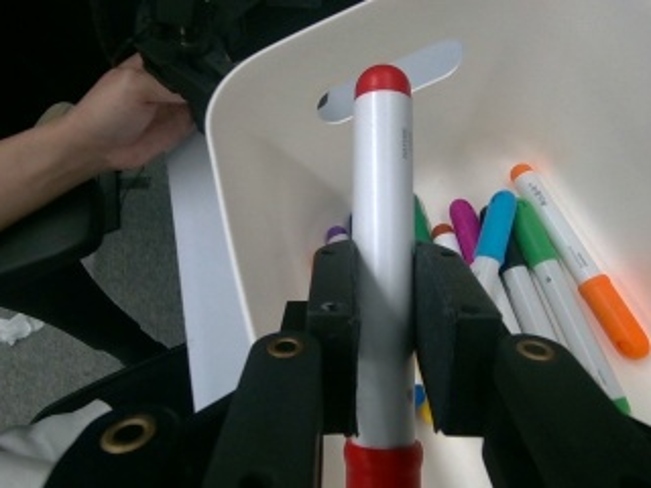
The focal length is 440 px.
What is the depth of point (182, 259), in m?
0.34
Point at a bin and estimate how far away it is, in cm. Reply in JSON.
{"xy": [595, 90], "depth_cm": 21.6}
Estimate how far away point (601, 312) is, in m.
0.24
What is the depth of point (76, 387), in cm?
106.9
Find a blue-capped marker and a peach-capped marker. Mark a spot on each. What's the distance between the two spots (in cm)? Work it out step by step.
Blue-capped marker: pixel (497, 224), depth ≈ 25.2 cm
Peach-capped marker: pixel (617, 320), depth ≈ 23.1 cm
Offset in the image plane ≈ 7.6 cm
Depth offset = 25.2 − 23.1 = 2.1 cm
Total distance = √(offset in the image plane² + depth offset²) = √(7.6² + 2.1²) = 7.9 cm
